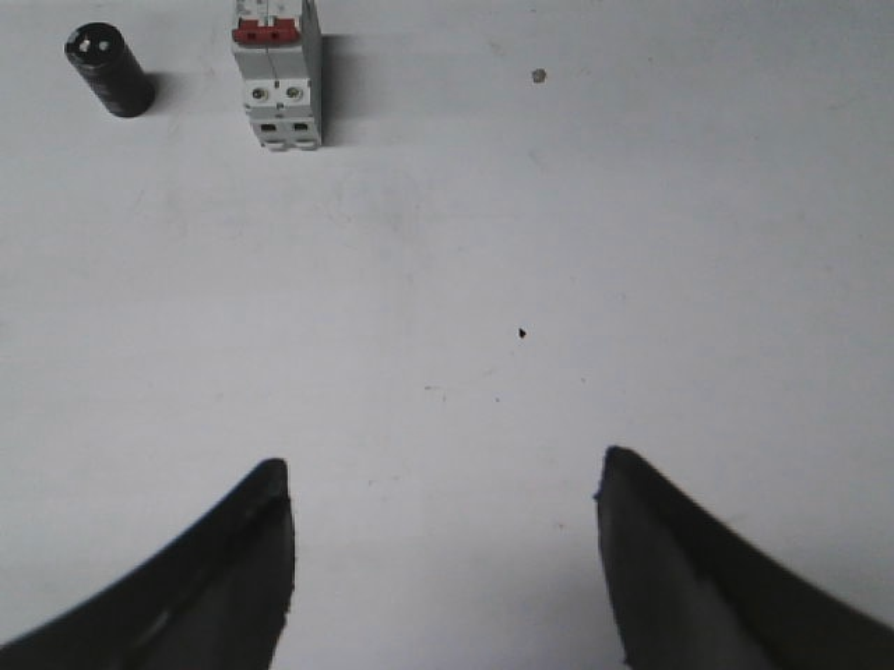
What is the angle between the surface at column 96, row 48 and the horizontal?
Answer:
6°
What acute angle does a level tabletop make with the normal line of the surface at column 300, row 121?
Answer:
0°
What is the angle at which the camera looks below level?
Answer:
72°
